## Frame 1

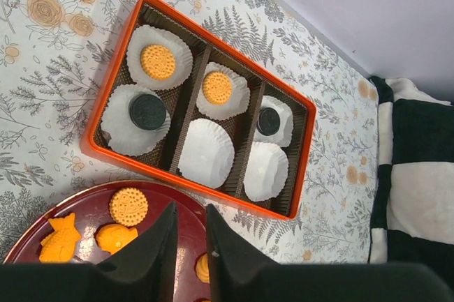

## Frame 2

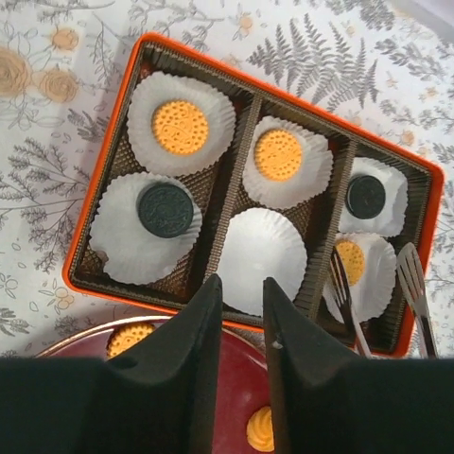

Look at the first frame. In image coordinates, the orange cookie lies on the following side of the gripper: left.
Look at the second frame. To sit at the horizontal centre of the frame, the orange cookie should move left.
